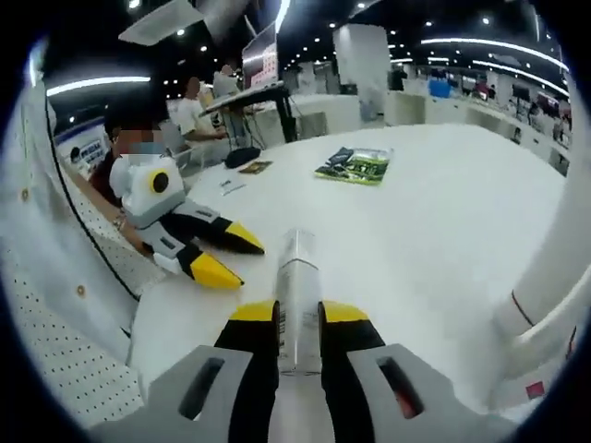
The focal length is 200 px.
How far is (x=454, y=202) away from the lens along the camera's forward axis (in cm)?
22.1

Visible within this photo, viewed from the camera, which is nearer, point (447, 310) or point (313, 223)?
point (447, 310)

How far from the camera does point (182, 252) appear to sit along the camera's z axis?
0.556 feet

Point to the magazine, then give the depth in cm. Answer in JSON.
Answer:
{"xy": [355, 166], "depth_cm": 32.9}

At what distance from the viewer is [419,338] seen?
0.111 m

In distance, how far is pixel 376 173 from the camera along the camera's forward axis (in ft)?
0.993

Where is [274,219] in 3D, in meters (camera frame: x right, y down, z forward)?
(-0.033, 0.002, 0.266)

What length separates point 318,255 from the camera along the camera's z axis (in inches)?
8.03

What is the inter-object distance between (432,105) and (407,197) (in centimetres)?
275.6

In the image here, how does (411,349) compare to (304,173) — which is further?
(304,173)

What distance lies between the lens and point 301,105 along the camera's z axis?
1.672m

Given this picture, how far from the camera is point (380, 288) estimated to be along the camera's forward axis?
0.158 metres

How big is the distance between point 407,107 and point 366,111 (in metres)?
1.304

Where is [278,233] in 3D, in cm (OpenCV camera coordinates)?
(-2.5, 2.0, 24.1)

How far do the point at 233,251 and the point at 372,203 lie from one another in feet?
0.638

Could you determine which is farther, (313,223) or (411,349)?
(313,223)

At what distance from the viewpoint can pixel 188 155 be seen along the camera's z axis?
1442 mm

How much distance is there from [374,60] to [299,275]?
16.059 ft
